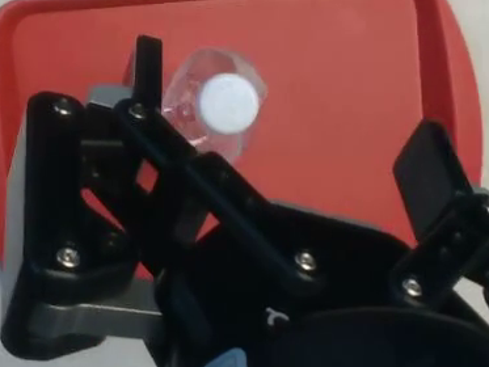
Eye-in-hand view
Check whether the width of the white disc at (230, 104) is under 6 centimetres. Answer yes or no. -> Yes.
Which is at less depth: the tray at (357, 54) or the white disc at (230, 104)? -> The white disc.
